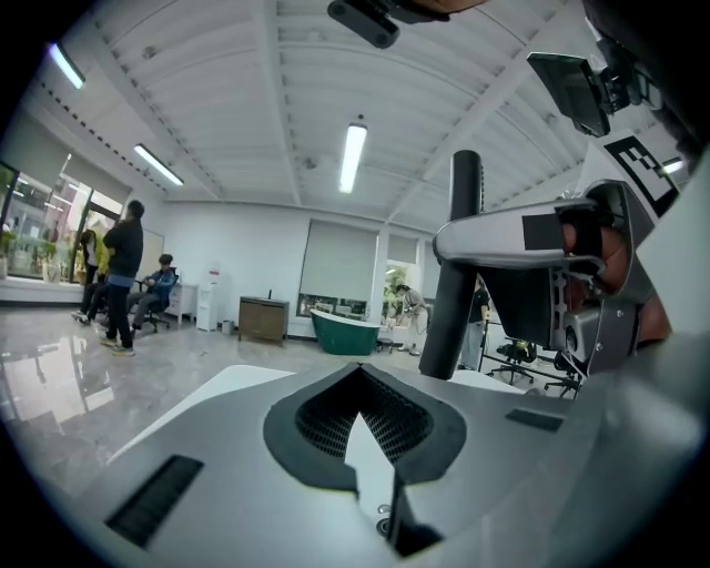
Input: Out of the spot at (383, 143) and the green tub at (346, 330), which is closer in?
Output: The spot at (383, 143)
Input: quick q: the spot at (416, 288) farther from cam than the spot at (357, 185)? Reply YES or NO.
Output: YES
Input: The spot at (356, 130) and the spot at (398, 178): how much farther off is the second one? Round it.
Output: About 105 centimeters
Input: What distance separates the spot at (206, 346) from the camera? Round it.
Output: About 178 centimeters
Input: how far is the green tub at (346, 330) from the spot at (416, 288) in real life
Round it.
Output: About 202 centimeters
